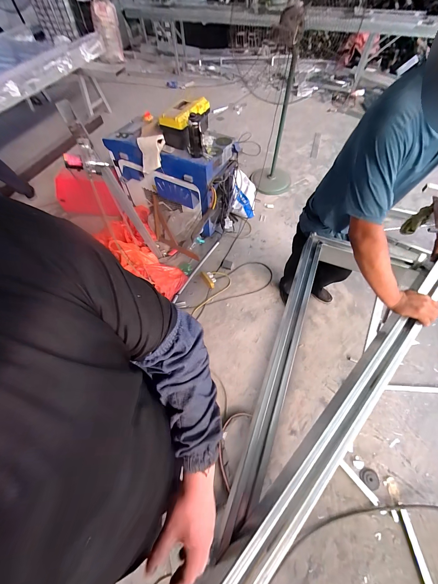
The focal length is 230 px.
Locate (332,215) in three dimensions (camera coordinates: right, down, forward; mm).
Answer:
(415, -279, 838)

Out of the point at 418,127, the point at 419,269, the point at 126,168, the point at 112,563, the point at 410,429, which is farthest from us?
the point at 126,168

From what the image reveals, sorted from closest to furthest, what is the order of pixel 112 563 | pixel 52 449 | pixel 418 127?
pixel 52 449 → pixel 112 563 → pixel 418 127

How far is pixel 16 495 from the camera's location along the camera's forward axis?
0.16 metres

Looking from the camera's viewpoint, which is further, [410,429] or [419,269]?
[410,429]

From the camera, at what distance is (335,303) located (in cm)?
167.1

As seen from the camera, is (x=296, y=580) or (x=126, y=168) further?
(x=126, y=168)

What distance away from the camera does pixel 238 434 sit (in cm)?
123.5

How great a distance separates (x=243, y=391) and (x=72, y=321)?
1.31m

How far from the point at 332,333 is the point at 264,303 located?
0.50 m

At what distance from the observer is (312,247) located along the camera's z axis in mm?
989

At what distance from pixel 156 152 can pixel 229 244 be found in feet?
2.76

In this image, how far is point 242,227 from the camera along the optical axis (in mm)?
2019

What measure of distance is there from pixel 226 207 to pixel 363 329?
133.1cm

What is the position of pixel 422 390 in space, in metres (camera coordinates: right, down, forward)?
(1.200, 0.581, 1.349)

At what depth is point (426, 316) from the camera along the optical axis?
656mm

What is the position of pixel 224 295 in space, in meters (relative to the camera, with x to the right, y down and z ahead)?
(0.038, 0.027, 1.668)

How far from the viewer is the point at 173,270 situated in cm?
173.8

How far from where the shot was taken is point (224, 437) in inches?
48.78

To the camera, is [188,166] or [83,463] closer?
[83,463]

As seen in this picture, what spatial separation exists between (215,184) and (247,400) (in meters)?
1.38

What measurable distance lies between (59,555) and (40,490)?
8.2 centimetres

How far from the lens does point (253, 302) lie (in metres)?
1.65
